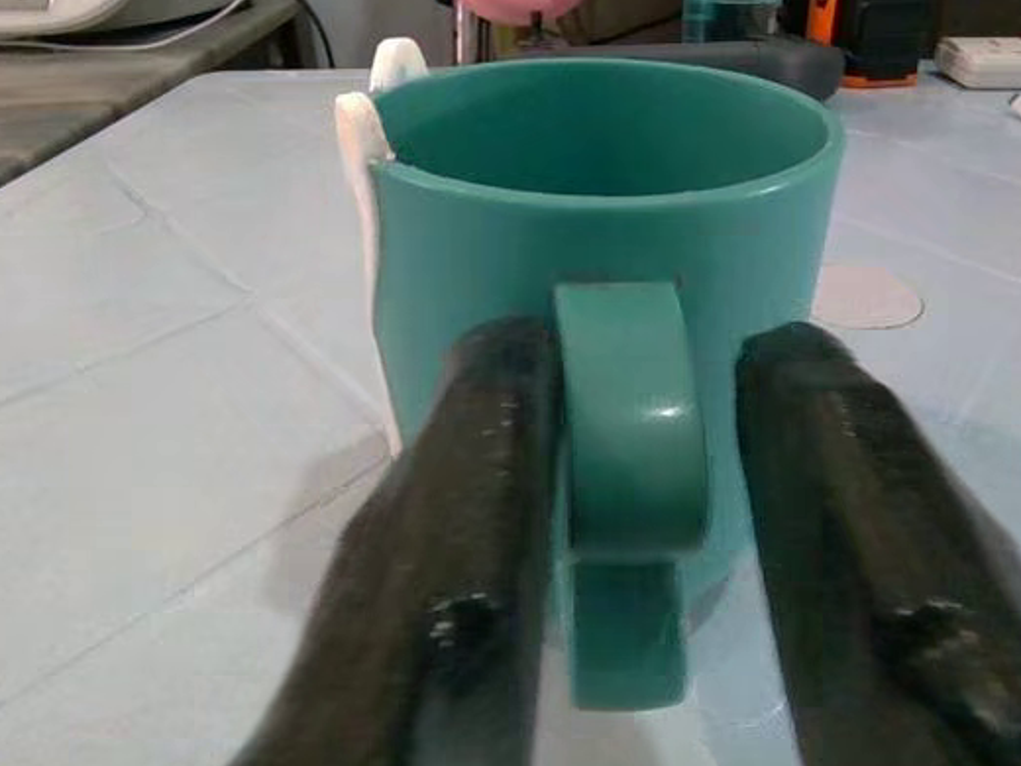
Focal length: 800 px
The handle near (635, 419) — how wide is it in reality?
Around 1.5 centimeters.

